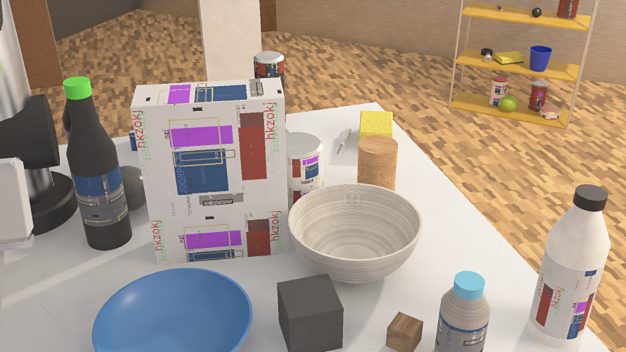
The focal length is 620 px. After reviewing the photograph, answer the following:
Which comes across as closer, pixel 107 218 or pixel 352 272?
pixel 352 272

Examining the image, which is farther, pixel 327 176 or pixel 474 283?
pixel 327 176

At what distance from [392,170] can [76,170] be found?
1.408ft

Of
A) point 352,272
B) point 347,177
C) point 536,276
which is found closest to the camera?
point 352,272

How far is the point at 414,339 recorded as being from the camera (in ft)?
2.196

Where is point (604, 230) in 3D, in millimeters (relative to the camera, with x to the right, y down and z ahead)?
(290, 54, 619)

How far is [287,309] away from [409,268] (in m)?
0.210

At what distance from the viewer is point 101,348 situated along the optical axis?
64.9 centimetres

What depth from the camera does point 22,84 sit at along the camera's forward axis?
32.00 inches

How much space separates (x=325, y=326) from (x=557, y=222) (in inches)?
10.40

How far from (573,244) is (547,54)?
2110mm

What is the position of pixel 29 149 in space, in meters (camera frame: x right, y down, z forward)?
(-0.370, -0.035, 0.814)

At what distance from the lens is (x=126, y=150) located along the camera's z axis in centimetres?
107.3

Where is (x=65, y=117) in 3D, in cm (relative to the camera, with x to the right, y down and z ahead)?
(-36.7, -8.7, 92.4)

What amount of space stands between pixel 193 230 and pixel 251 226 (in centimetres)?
7.2

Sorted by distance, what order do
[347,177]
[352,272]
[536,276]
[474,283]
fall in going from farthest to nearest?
[347,177] > [536,276] > [352,272] > [474,283]

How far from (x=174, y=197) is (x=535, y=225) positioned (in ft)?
5.118

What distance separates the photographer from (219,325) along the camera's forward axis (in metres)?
0.708

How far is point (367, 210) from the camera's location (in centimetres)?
84.9

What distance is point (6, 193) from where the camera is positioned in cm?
44.3

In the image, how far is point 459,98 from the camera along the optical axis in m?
2.874

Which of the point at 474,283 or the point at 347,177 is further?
the point at 347,177

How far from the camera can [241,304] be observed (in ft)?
2.316
